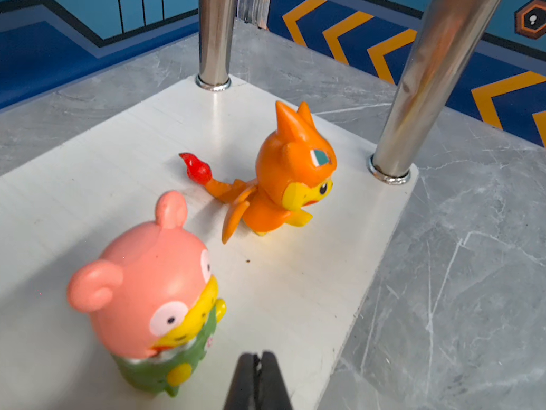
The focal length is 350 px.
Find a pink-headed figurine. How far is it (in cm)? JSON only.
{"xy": [145, 291], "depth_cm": 10.2}
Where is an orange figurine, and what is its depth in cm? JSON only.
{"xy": [296, 161], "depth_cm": 15.8}
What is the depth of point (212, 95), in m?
0.29
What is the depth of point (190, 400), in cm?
13.6
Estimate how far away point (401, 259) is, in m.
0.28
